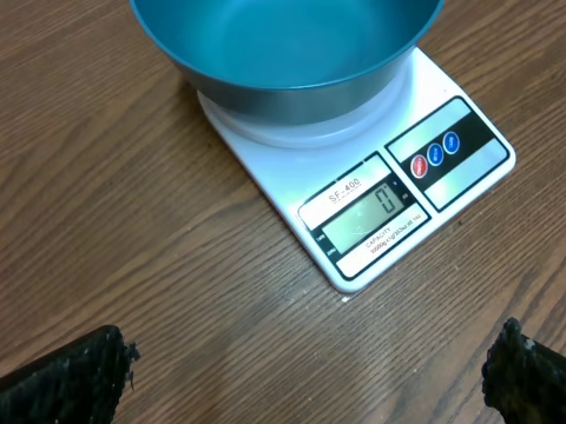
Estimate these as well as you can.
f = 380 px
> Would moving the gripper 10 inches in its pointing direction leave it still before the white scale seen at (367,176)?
no
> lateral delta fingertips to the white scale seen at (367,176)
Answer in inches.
right by 1.3
